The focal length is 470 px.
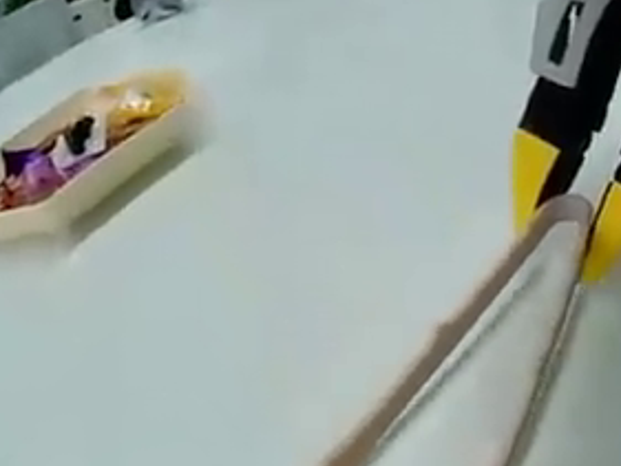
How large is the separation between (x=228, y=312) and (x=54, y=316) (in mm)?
104

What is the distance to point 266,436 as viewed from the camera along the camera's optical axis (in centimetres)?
14.4

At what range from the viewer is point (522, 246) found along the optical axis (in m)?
0.166

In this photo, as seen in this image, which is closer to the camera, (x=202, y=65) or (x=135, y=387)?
(x=135, y=387)

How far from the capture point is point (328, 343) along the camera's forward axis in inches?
6.61

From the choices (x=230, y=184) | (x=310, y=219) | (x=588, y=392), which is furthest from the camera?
(x=230, y=184)

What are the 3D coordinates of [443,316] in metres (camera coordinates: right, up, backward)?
(0.049, -0.031, -0.166)

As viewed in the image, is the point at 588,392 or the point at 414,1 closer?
the point at 588,392

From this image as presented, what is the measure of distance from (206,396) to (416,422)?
0.076 metres

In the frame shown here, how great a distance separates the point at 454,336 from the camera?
15.2 cm

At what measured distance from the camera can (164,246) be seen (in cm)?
23.4

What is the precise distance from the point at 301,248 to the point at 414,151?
9.4cm

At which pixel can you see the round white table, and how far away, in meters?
(177, 387), 0.166 meters

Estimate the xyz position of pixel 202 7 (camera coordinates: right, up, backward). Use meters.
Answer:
(-0.223, 0.410, -0.779)

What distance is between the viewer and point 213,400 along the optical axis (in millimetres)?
159

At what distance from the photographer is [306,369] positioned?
6.34 inches

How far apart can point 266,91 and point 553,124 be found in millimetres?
257

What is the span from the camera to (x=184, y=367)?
17.3 cm
